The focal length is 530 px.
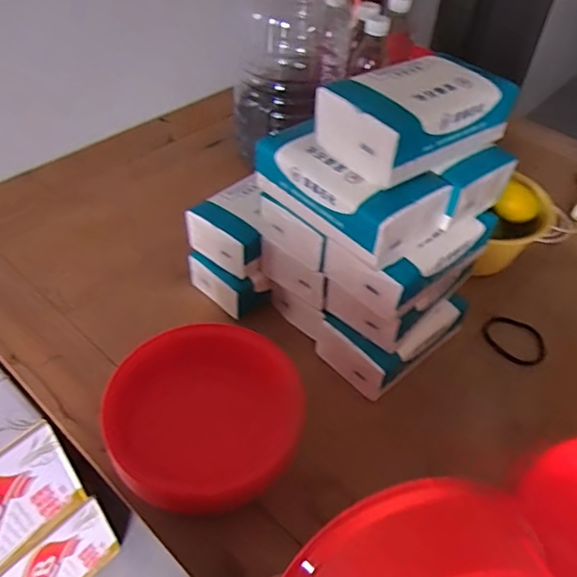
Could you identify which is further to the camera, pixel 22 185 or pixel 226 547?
pixel 22 185

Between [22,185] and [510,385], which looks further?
[22,185]

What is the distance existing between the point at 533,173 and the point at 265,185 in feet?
1.965

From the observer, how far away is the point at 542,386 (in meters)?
0.599

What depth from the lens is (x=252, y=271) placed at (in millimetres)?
608

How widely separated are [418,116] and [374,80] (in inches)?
2.46

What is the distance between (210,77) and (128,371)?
96.6 centimetres

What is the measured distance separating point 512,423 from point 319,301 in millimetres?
241

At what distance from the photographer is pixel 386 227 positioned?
42.3 cm

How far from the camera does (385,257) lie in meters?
0.447

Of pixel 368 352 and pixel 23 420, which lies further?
pixel 23 420

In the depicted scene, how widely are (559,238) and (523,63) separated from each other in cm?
197.6

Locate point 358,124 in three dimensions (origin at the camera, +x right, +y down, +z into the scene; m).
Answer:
(0.056, -0.131, 0.425)

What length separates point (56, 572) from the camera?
3.559 ft

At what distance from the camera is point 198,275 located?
652 millimetres

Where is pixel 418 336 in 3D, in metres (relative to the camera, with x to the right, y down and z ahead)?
(0.136, 0.050, 0.561)

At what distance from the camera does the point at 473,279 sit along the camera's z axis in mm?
714

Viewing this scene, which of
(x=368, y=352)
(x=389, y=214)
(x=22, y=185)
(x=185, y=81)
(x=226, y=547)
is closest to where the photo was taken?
(x=389, y=214)

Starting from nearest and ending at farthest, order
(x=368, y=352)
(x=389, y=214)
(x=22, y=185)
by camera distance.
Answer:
(x=389, y=214) → (x=368, y=352) → (x=22, y=185)

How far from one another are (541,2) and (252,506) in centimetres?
257.5

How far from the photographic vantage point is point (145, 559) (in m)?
1.273

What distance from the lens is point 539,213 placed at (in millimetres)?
704

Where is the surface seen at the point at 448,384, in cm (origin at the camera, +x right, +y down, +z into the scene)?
(17.8, 10.7, 59.2)
